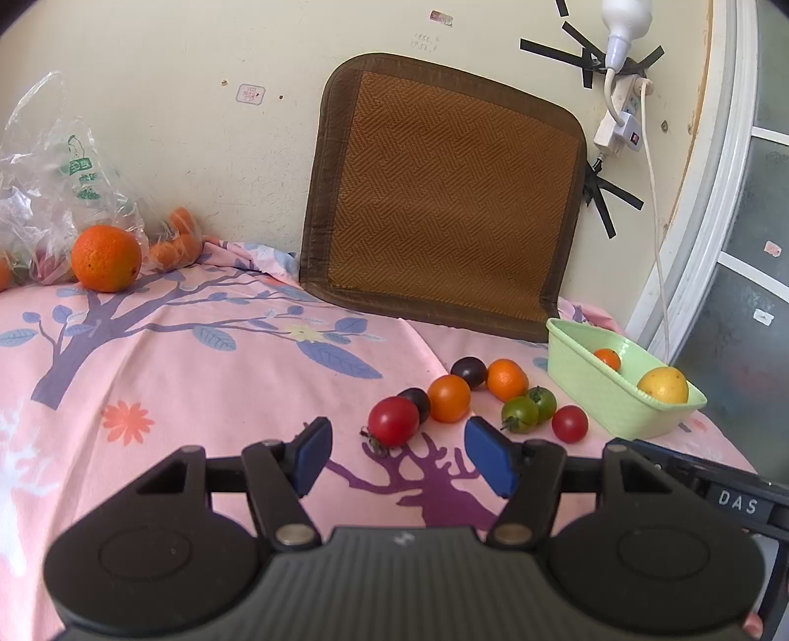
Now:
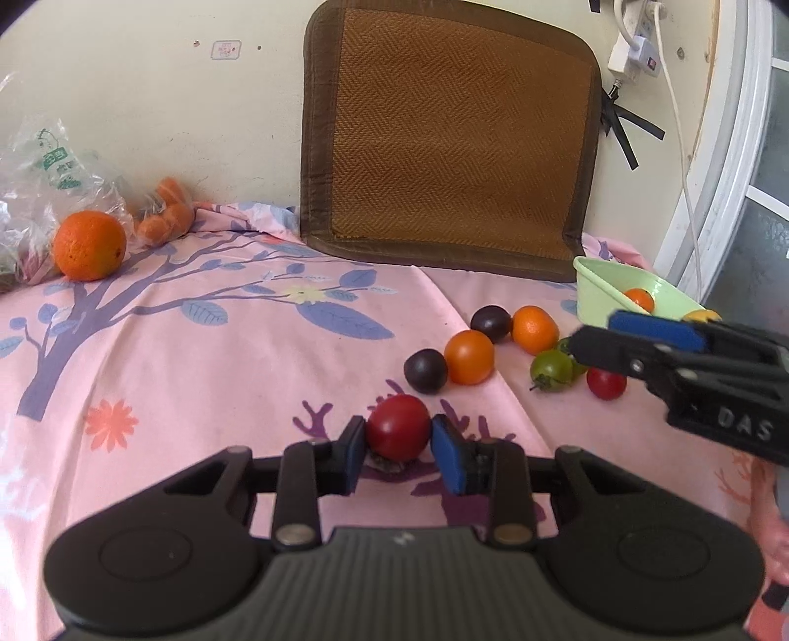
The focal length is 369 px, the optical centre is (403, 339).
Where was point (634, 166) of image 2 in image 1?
[611, 235]
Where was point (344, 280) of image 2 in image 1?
[339, 325]
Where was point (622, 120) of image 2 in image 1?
[603, 191]
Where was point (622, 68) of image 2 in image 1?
[606, 142]
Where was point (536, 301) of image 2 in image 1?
[510, 356]
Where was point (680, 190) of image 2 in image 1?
[654, 258]
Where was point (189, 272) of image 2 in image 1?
[198, 300]
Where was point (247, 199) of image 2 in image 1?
[253, 240]
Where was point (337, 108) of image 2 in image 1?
[344, 165]
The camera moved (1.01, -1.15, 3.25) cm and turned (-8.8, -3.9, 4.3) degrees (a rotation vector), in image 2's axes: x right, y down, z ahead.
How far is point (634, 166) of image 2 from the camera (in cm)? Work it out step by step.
In image 1: (611, 235)
Lens distortion: too large to triangulate
Depth by eye ~ 46.3 cm
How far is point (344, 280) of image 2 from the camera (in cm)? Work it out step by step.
In image 1: (339, 325)
Lens distortion: small
Corrected for the turn = (339, 325) rotated by (8.8, 3.9, -4.3) degrees = (361, 272)
Parallax in x = 361 - 344 = 17 px
Pixels from centre = 361 - 403 = -42 px
Depth = (focal length * move right - pixels from centre * move ahead) / parallax = (369 * 1.01 - (-42) * 3.25) / 17 = (372.69 - (-136.5)) / 17 = 509.19 / 17 = 30.0 cm
